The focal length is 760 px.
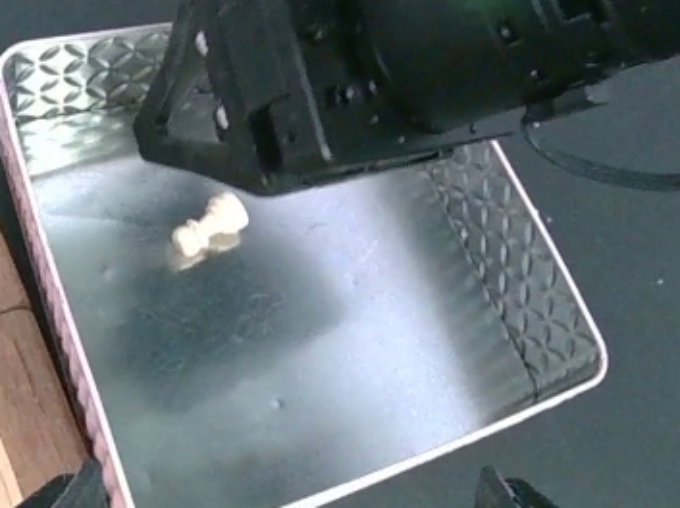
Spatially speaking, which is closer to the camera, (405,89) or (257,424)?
(405,89)

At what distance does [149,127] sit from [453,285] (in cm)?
14.0

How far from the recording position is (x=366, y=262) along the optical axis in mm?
306

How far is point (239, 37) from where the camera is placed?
7.11 inches

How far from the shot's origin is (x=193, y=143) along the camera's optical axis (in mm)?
233

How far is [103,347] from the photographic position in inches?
10.01

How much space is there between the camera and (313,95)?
173mm

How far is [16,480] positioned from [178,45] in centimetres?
13.2

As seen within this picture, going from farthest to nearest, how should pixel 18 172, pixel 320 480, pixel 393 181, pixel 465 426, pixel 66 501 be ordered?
1. pixel 393 181
2. pixel 465 426
3. pixel 320 480
4. pixel 18 172
5. pixel 66 501

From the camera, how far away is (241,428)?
0.848 feet

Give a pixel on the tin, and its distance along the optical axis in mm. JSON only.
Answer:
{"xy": [555, 316], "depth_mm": 286}

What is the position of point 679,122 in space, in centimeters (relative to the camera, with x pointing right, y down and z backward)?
(18.2, -7.1, -41.8)

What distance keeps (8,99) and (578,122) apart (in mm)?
273

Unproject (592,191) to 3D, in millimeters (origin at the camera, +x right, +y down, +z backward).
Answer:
(121, -30, -373)

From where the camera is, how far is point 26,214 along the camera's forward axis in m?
0.235

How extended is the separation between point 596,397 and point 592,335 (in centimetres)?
6.1

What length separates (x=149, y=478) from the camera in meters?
0.240

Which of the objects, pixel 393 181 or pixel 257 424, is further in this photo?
pixel 393 181
